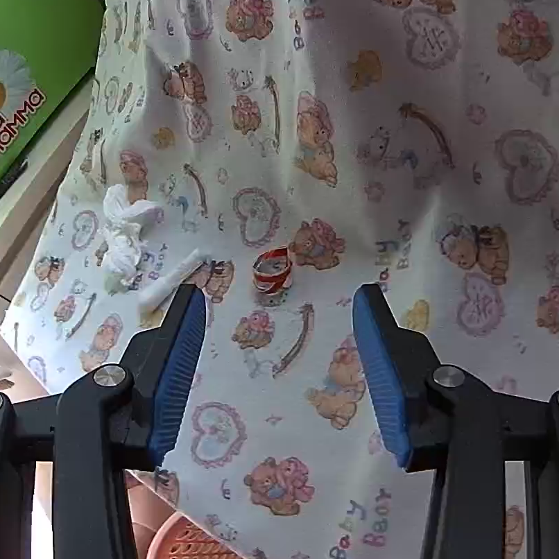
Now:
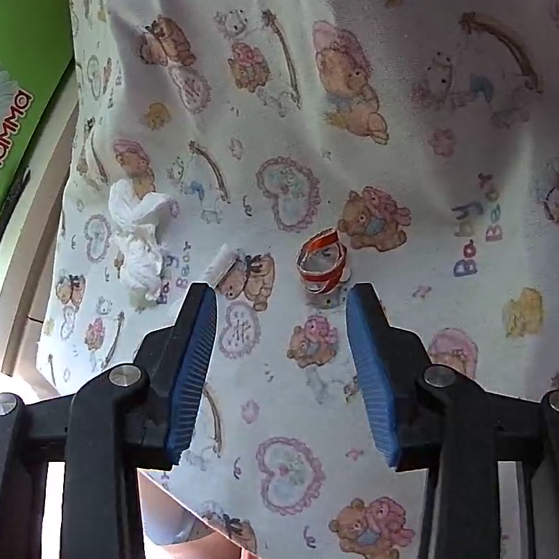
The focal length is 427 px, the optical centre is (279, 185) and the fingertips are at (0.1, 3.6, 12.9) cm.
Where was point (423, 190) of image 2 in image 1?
[356, 226]
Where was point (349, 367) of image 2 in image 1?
[279, 352]
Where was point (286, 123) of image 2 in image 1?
[265, 162]
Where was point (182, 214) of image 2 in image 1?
[165, 221]
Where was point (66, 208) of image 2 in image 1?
[60, 200]
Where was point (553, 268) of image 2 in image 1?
[441, 290]
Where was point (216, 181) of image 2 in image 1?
[200, 199]
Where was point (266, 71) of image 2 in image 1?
[258, 120]
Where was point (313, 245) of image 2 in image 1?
[267, 256]
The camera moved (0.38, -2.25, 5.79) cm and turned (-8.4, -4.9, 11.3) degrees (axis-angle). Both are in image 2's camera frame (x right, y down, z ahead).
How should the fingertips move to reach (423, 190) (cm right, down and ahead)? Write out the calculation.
In image 1: (356, 226)
Lens distortion: small
Corrected for the turn = (356, 226) rotated by (8.4, 4.9, -11.3) degrees = (395, 144)
Shift in y = 144 - 190 = -46 px
Pixels from centre = 144 - 185 = -41 px
Depth = (focal length * move down - pixels from centre * move ahead) / shift = (427 * (-2.25) - (-41) * 5.79) / (-46) = (-960.75 - (-237.39)) / (-46) = -723.36 / (-46) = 15.7 cm
Right of the camera ~ 5.5 cm
Down from the camera ~ 0.2 cm
Offset = (right, down, depth) - fingertips = (5.5, 0.2, 15.7) - (0.1, 3.6, 12.9) = (5.4, -3.4, 2.8) cm
Would the fingertips close on that exact spot? no
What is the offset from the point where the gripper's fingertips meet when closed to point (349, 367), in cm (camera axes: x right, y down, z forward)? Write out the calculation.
In image 1: (279, 352)
Lens distortion: noticeable, but triangulation still works here
Corrected for the turn = (279, 352) rotated by (8.4, 4.9, -11.3) degrees = (340, 278)
Shift in y = 278 - 367 = -89 px
Pixels from centre = 278 - 185 = 93 px
Depth = (focal length * move down - pixels from centre * move ahead) / shift = (427 * (-2.25) - 93 * 5.79) / (-89) = (-960.75 - 538.47) / (-89) = -1499.22 / (-89) = 16.8 cm
Right of the camera ~ 3.0 cm
Down from the camera ~ 7.8 cm
Offset = (right, down, depth) - fingertips = (3.0, 7.8, 16.8) - (0.1, 3.6, 12.9) = (2.9, 4.2, 3.9) cm
Would the fingertips close on that exact spot? no
